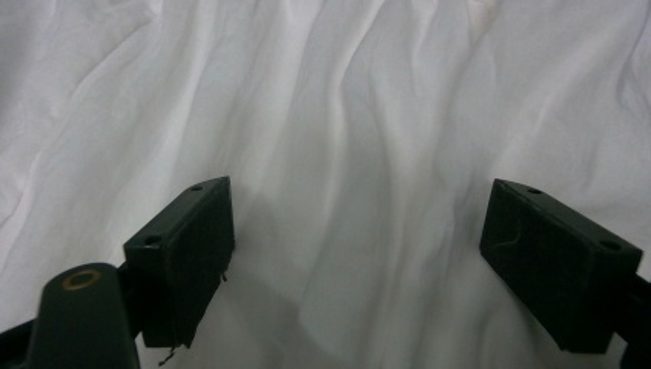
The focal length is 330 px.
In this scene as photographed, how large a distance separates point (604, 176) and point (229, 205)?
0.481 ft

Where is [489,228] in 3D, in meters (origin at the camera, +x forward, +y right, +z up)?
(0.105, 0.052, -0.014)

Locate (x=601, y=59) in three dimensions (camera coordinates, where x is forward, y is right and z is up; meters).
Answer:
(0.151, 0.126, 0.057)

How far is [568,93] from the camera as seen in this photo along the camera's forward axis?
14.6 centimetres

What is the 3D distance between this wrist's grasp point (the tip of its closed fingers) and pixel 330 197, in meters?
0.03

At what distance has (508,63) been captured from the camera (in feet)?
0.50

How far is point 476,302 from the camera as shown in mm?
106

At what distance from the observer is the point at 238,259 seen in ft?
0.39

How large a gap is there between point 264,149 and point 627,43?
6.77 inches

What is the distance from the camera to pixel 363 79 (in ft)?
0.49

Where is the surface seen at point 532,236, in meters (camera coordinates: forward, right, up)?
(0.084, 0.053, -0.013)

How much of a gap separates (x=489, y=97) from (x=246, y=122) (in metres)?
0.11

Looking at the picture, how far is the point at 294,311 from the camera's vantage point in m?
0.13

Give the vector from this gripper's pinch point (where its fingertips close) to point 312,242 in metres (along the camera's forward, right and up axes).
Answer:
(0.020, -0.014, -0.016)

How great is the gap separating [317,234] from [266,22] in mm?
107

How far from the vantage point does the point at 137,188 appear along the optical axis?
140 millimetres

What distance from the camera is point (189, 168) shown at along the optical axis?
0.14 meters

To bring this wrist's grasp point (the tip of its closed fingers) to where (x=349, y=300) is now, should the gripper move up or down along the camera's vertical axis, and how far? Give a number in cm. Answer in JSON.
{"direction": "down", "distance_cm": 3.7}

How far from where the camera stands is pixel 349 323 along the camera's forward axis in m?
0.12

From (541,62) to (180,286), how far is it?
0.567 ft

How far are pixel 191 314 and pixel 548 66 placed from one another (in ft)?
0.57

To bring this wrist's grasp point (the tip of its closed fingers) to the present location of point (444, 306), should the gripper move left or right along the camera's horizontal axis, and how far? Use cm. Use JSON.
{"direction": "right", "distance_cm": 3.6}
